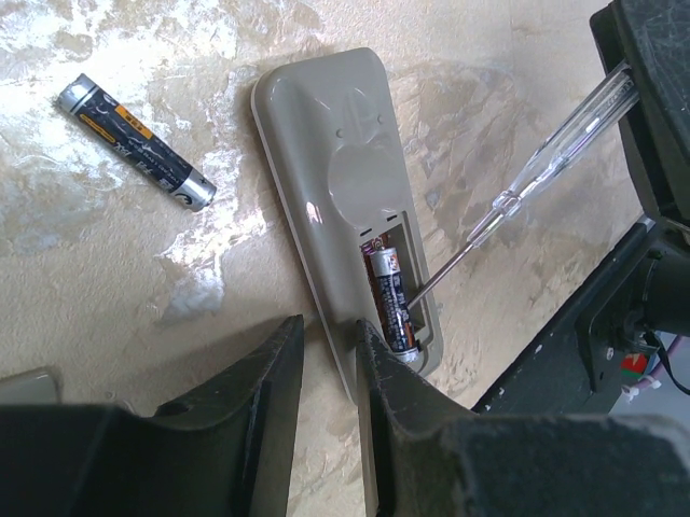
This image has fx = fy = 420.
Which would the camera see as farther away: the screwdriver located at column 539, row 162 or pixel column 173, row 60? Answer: the screwdriver located at column 539, row 162
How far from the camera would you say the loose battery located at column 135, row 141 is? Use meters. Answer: about 0.106 metres
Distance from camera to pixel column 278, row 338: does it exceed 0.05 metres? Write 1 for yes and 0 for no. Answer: 1
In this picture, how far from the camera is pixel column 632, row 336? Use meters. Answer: about 0.324 metres
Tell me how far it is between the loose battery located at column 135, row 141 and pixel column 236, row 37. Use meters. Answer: about 0.047 metres
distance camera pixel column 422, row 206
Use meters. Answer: about 0.187 metres
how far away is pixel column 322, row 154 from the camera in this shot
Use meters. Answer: about 0.127 metres
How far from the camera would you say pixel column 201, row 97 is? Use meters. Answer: about 0.123 metres
